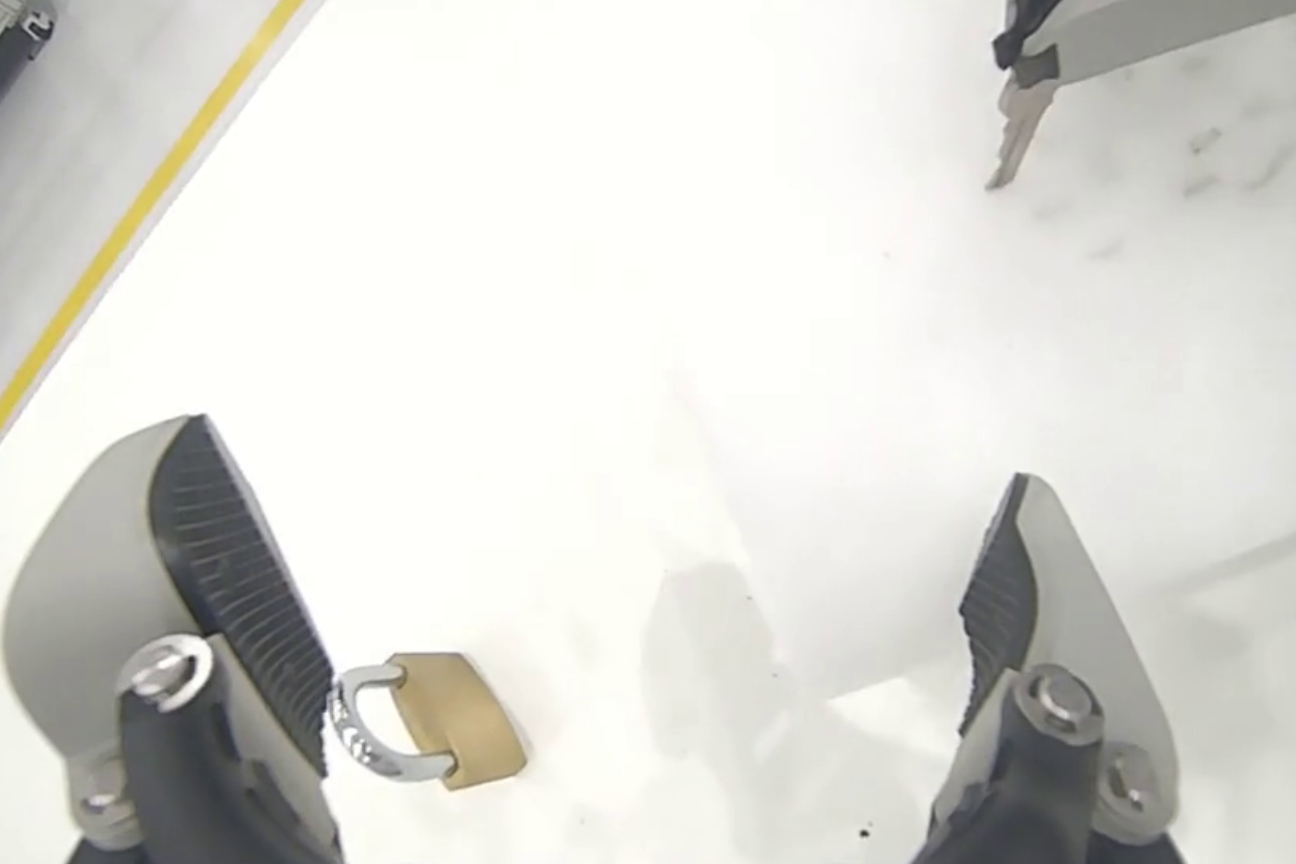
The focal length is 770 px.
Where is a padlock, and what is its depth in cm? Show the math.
Pixel: (450, 710)
Edges: (423, 653), (487, 782)
Span in the image = √((487 − 423)² + (782 − 653)²) = 144 px
Real span ≈ 4.3 cm
Distance from the camera = focal length × real span ÷ span in the image = 770 × 4.3 ÷ 144 = 23.0 cm
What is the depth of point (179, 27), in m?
1.926
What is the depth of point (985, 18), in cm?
23.5
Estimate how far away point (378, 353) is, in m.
0.308
